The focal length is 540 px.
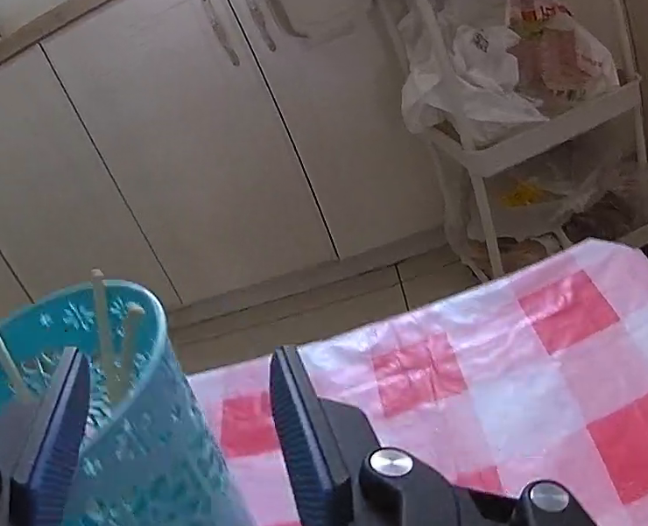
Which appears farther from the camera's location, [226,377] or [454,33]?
[454,33]

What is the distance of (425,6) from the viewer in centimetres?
64.4

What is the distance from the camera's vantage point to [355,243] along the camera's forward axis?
113.7 centimetres

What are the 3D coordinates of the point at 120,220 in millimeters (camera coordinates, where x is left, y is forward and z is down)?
(428, 1080, -88)

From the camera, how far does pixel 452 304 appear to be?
0.382 metres

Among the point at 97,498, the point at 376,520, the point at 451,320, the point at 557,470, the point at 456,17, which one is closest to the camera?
the point at 376,520

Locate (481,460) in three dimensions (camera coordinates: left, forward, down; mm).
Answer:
(-90, 272, 105)

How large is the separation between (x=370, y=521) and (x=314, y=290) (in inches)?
45.01

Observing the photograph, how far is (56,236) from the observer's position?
1090 mm

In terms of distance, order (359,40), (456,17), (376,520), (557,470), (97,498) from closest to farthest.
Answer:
(376,520), (97,498), (557,470), (456,17), (359,40)

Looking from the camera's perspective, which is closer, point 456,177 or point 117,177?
point 456,177

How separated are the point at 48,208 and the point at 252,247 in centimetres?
45.4

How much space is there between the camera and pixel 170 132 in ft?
3.229

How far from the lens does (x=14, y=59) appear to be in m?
0.872

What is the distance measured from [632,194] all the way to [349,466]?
3.186 feet

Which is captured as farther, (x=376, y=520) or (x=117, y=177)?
(x=117, y=177)

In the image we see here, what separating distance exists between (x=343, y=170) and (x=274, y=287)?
317 millimetres

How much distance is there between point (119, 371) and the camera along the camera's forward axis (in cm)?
23.9

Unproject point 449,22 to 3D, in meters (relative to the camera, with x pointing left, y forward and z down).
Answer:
(-0.195, 0.702, -0.331)

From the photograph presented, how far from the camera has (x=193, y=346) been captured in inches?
46.76

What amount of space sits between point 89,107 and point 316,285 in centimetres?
61.3

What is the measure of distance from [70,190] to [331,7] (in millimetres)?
659

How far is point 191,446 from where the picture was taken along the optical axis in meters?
0.198
